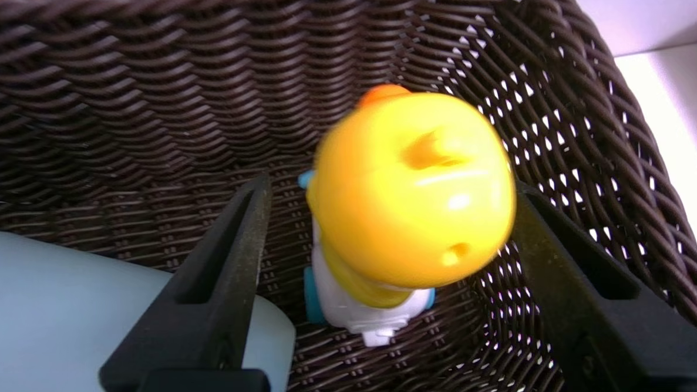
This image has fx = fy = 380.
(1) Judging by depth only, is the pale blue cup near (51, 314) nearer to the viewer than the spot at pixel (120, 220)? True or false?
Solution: True.
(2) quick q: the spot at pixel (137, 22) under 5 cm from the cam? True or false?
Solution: False.
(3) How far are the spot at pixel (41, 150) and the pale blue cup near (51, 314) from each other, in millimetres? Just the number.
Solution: 81
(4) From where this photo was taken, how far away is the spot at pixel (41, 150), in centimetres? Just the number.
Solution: 15.4
